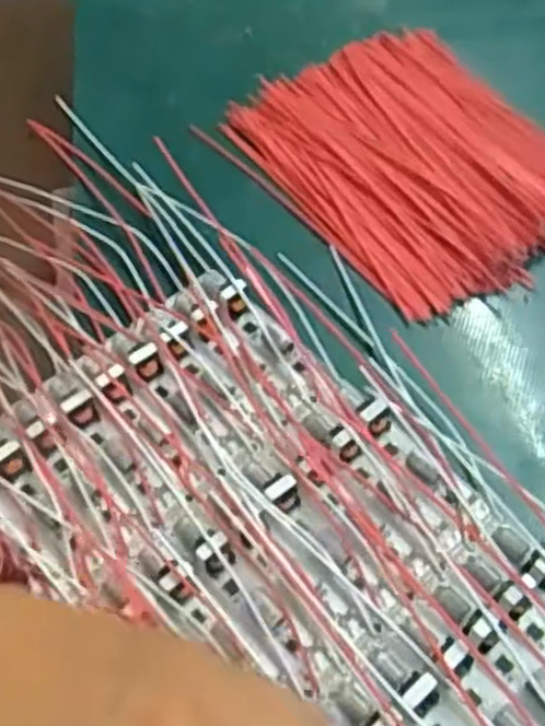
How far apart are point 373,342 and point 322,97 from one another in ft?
0.45

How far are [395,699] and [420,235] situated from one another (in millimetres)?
191

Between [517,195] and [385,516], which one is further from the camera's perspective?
[517,195]

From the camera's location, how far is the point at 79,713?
18.1 centimetres

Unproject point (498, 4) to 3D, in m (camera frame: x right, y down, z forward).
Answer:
(0.139, -0.221, 0.544)

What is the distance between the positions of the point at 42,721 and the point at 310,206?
0.26m

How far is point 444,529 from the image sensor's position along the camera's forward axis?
0.29 m

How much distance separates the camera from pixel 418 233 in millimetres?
367

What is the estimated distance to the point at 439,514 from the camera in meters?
0.30

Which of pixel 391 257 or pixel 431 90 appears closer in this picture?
pixel 391 257

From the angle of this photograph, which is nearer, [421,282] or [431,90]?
[421,282]

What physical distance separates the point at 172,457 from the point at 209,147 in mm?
171

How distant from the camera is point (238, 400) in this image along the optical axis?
1.067 feet

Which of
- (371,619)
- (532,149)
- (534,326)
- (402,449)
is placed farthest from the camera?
(532,149)

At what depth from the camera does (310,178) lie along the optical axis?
15.41 inches

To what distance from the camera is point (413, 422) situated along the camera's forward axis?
316 mm

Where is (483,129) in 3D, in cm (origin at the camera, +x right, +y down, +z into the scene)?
(9.3, -10.3, 39.0)

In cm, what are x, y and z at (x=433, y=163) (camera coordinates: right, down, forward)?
(7.0, -8.6, 38.1)

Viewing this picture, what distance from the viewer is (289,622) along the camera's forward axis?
275 mm

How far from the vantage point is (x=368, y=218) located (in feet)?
1.23

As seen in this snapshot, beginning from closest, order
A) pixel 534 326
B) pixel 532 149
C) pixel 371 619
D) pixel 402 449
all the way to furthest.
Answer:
1. pixel 371 619
2. pixel 402 449
3. pixel 534 326
4. pixel 532 149

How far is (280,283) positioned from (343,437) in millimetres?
75

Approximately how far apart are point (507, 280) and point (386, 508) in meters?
0.12
